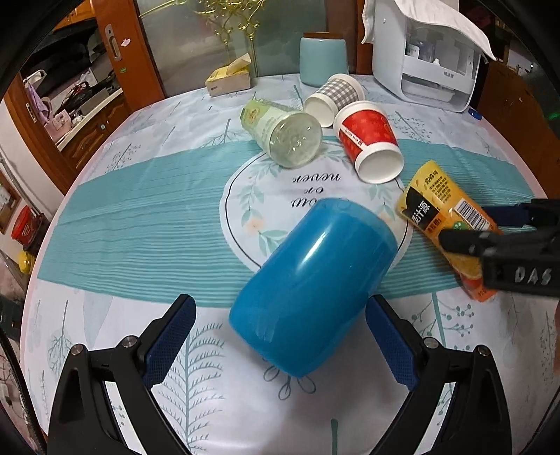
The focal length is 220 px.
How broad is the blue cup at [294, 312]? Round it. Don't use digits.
Six centimetres.
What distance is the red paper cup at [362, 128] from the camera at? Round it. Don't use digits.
Nineteen centimetres.
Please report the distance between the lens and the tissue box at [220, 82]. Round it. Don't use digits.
Thirty-eight centimetres.
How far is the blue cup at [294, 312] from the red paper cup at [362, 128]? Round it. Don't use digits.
Nineteen centimetres.
